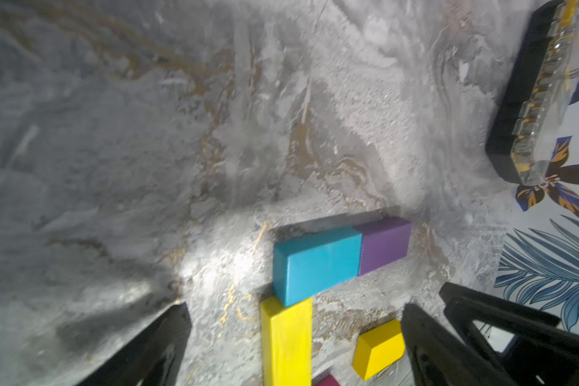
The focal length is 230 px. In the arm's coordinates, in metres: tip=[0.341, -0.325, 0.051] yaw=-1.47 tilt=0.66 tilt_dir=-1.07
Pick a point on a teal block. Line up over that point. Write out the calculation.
Teal block: pixel (317, 265)
Where the gripper would land: (255, 274)
Gap right in the image ≈ 0.031 m
Gap up in the image ≈ 0.002 m
Image right, in the arm's axes = (cos(yaw), sin(yaw)) = (cos(-1.47), sin(-1.47)) = (0.101, -0.995)
Image up, in the arm's axes = (-sin(yaw), cos(yaw)) = (0.995, 0.101)
Move = gap right × image right + gap up × image up = 0.031 × (0.101, -0.995) + 0.002 × (0.995, 0.101) = (0.005, -0.031) m
Goal = tip + move = (0.341, -0.325) + (0.005, -0.031) = (0.346, -0.356) m
Length of the move = √(0.005² + (-0.031)²) = 0.031 m
Lined up before the move (within 0.02 m)? 0.031 ≥ 0.02, so no
